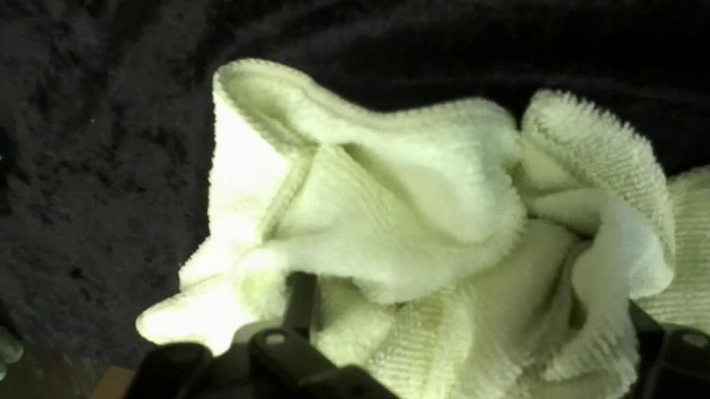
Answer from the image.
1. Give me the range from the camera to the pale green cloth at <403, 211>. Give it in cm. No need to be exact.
~15 centimetres.
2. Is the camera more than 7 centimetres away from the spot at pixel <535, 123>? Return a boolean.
True
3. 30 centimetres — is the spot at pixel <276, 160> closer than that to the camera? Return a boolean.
True
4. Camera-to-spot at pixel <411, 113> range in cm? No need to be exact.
~14 centimetres.
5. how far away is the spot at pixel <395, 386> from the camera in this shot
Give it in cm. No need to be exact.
~14 centimetres.
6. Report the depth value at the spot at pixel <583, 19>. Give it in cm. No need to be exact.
~14 centimetres.
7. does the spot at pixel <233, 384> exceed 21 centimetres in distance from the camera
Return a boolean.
False
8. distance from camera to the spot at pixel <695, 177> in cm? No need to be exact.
~15 centimetres.
